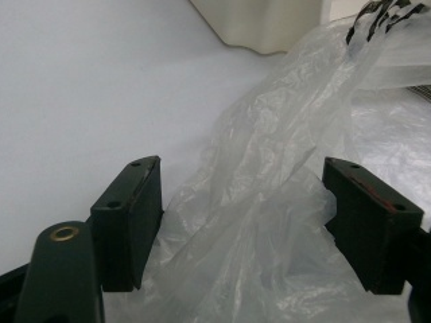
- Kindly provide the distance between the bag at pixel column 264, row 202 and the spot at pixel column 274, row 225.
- 0.3 in
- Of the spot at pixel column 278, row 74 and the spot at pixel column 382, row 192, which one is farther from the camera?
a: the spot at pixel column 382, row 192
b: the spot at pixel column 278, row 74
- b
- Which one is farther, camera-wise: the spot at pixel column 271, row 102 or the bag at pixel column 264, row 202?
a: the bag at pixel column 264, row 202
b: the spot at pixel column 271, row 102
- b
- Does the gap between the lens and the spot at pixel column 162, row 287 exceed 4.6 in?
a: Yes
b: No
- b
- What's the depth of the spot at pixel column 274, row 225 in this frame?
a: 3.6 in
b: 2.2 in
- a
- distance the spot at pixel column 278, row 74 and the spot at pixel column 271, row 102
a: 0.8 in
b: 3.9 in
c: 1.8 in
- a
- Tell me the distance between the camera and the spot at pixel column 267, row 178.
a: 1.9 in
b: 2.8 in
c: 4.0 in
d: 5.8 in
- c
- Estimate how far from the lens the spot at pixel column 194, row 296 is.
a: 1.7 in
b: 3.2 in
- b
